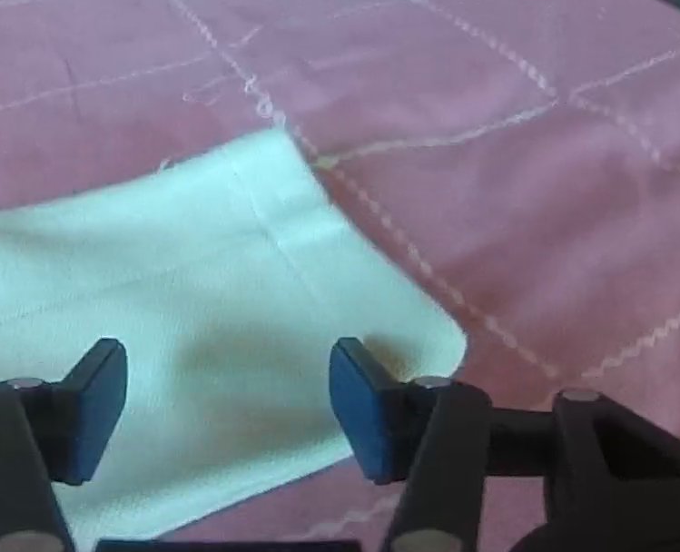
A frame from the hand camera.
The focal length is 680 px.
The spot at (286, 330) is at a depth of 187 millimetres.
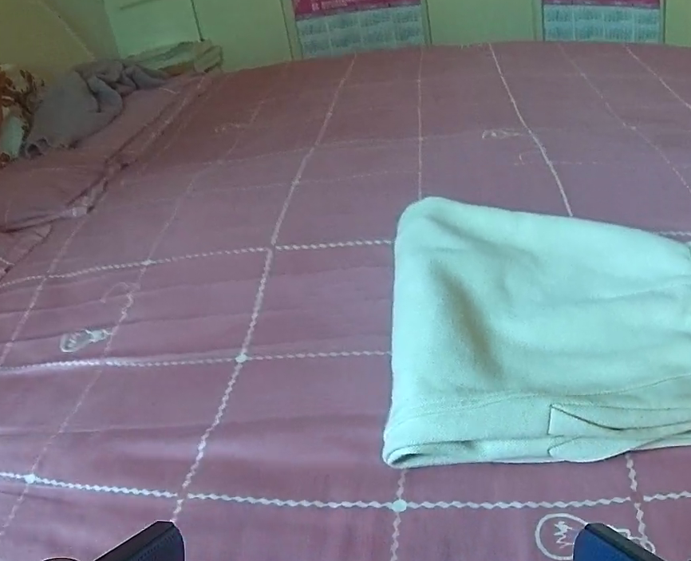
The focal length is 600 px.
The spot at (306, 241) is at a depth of 644 millimetres.
